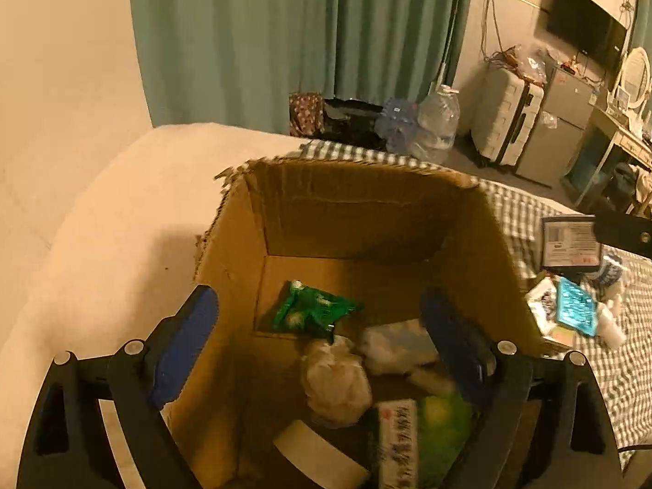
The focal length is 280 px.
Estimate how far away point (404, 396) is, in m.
0.210
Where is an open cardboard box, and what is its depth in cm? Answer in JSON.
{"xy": [358, 219], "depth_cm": 28.0}
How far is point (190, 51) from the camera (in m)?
0.598
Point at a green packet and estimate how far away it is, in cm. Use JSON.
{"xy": [314, 309], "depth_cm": 25.8}
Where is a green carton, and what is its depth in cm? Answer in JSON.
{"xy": [423, 440], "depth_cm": 13.7}
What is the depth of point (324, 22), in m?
1.533
